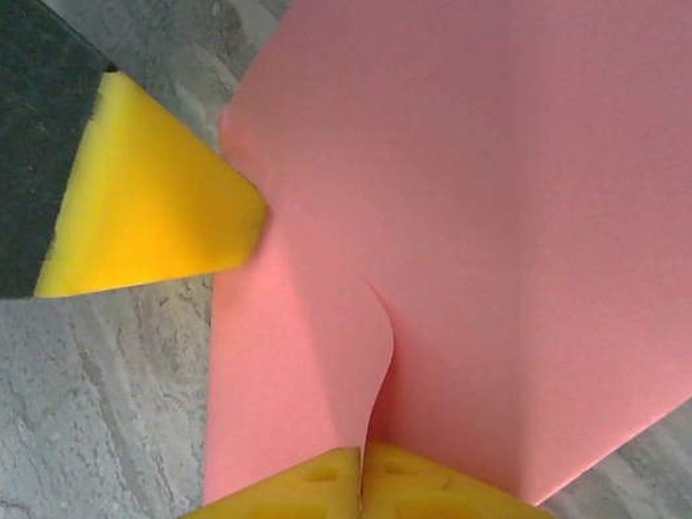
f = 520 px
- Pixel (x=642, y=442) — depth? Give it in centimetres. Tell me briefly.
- Looks like 7.4 cm.
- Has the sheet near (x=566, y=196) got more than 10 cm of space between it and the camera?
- Nope.
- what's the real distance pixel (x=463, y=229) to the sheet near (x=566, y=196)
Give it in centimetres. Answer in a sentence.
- It comes to 1.7 cm.
